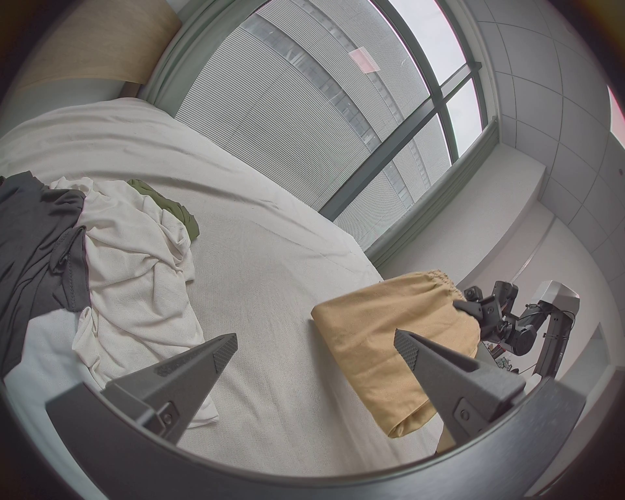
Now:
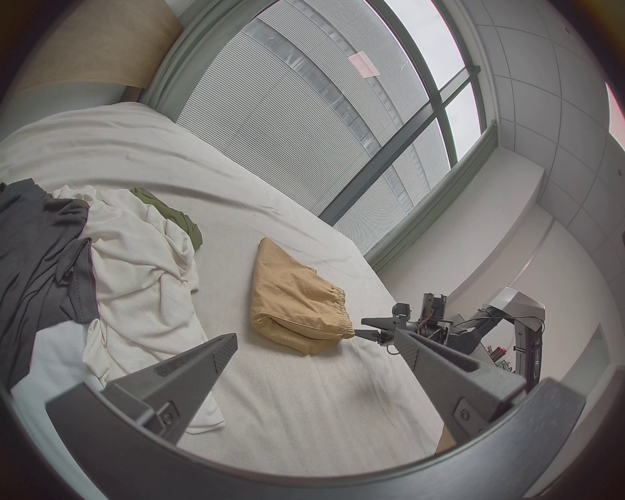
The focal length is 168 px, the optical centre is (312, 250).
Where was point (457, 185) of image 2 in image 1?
[457, 181]
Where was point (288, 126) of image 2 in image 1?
[288, 121]
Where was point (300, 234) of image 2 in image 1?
[300, 228]
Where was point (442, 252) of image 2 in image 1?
[442, 249]
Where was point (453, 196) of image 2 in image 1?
[453, 193]
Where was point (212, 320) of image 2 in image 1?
[208, 311]
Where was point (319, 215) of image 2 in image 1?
[319, 210]
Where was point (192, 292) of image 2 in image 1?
[188, 282]
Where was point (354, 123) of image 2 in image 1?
[354, 119]
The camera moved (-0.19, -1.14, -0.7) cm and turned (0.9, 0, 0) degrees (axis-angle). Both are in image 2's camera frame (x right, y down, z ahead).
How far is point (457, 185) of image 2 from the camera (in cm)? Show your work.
In image 1: (457, 181)
Lens distortion: too large to triangulate
Depth ≈ 155.0 cm
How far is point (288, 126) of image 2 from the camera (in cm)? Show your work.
In image 1: (288, 121)
Lens distortion: too large to triangulate
Depth ≈ 96.6 cm
